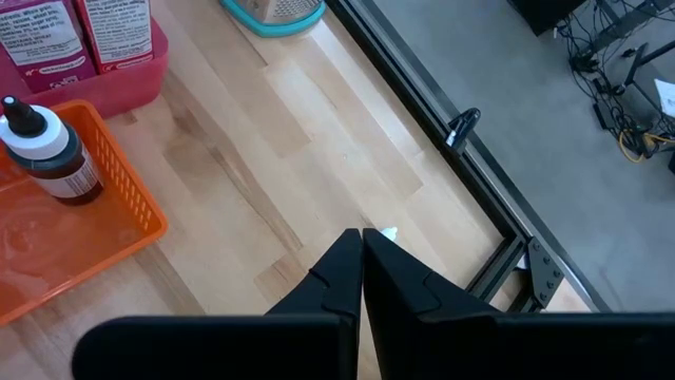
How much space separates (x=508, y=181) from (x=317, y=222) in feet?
5.555

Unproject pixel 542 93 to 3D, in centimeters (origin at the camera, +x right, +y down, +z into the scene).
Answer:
(129.3, -59.2, 212.8)

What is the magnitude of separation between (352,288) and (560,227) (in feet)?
6.880

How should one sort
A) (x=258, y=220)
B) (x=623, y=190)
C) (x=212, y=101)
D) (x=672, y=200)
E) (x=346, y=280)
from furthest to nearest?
(x=672, y=200)
(x=623, y=190)
(x=212, y=101)
(x=258, y=220)
(x=346, y=280)

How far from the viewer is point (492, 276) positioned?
37.5 centimetres

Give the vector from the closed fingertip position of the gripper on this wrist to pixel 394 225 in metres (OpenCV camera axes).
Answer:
(0.053, 0.021, 0.260)

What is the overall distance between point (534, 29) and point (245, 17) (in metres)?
2.575

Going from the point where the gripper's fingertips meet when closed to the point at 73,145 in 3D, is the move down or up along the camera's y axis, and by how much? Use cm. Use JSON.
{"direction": "up", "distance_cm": 4.4}

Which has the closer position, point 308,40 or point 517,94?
point 308,40

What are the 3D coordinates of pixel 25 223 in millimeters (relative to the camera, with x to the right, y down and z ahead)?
(-224, 25, 246)

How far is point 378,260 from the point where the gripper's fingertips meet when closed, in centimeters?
2.6

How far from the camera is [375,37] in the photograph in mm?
430

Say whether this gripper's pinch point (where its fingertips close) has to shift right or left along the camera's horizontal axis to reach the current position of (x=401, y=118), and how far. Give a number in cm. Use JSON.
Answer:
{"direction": "right", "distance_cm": 7.0}

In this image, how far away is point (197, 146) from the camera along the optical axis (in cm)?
31.6

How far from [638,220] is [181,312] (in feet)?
8.783

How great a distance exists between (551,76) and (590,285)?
4.349 feet

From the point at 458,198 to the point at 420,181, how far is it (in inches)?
2.17

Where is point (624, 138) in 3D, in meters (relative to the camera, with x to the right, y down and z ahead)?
(1.955, -0.334, 2.296)

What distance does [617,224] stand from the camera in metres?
1.988

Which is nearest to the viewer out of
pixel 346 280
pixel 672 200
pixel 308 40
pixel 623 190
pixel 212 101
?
pixel 346 280

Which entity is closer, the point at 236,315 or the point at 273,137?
the point at 236,315

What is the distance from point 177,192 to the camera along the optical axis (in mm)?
296

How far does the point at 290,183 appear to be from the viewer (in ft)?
1.113

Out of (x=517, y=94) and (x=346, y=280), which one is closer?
(x=346, y=280)

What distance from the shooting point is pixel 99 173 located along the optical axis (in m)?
0.270

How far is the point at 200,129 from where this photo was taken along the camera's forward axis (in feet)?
1.056

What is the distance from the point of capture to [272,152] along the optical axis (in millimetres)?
343
